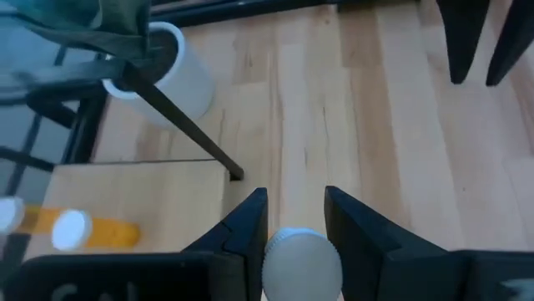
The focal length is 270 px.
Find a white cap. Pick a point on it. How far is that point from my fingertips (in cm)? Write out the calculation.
Where the fingertips would meet: pixel (294, 200), depth ≈ 11.0 cm
White cap: pixel (303, 274), depth ≈ 7.6 cm
Ahead = object depth - fingertip depth = 7.6 - 11.0 = -3.4 cm
Right of the fingertips ≈ -0.1 cm
Down from the fingertips ≈ 1.5 cm
Straight-line distance = √(ahead² + right² + down²) = √((-3.4)² + (-0.1)² + 1.5²) = 3.7 cm
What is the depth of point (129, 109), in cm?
35.0
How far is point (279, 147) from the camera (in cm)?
28.4
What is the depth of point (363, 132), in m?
0.27
